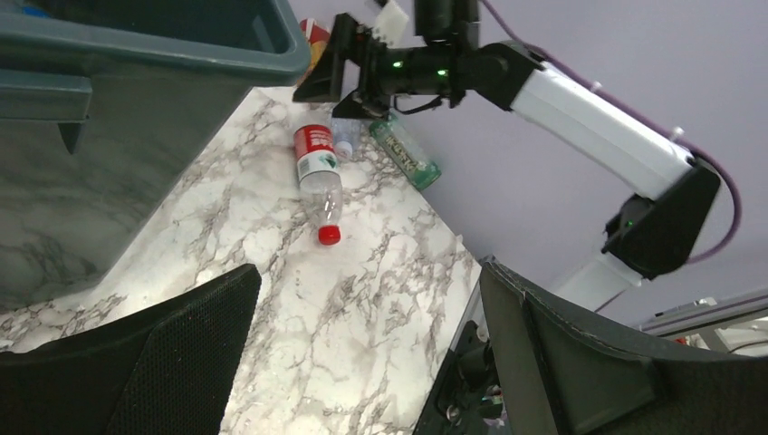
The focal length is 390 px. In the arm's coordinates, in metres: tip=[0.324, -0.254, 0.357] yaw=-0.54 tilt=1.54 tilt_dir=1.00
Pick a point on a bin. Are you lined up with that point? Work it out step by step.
Bin: at (129, 72)
Spot straight below the gripper: (147, 419)
Offset right in the picture ≈ -0.098 m
Offset up in the picture ≈ 0.049 m
Picture right, in the arm's axes = (cos(yaw), sin(yaw)) = (cos(-0.54), sin(-0.54)) = (0.858, -0.514)
Picture up, in the arm's axes = (-sin(yaw), cos(yaw)) = (0.514, 0.858)
Move = offset right × picture right + offset up × picture up = -0.098 × (0.858, -0.514) + 0.049 × (0.514, 0.858) = (-0.059, 0.092) m
New position = tip + move = (0.324, -0.254) + (-0.059, 0.092) = (0.265, -0.162) m
Distance to move = √((-0.059)² + 0.092²) = 0.109 m
Lined up (within 0.02 m)? 0.109 ≥ 0.02, so no
